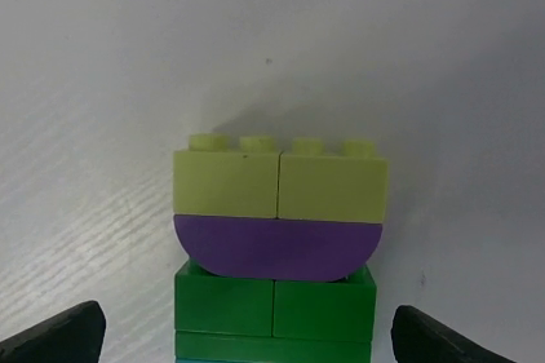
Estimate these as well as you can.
<question>The green brick at (220, 305) won't move. To reach it, does the yellow-green brick at (220, 180) go up or down in the image?</question>
<answer>Down.</answer>
<question>is a 8 millimeters opening between the fingers too small for the green brick at (220, 305)?</question>
<answer>Yes.</answer>
